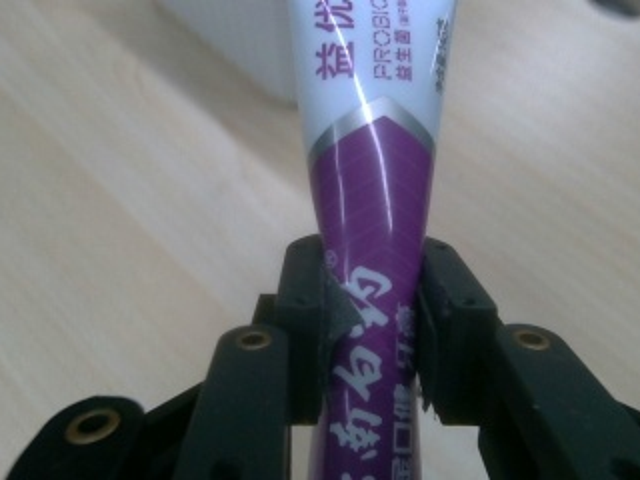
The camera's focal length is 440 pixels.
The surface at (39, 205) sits 214 millimeters from the camera.
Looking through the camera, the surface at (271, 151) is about 228 millimeters away.
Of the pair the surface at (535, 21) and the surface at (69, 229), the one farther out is the surface at (535, 21).
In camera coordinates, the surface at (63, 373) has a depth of 185 millimeters.
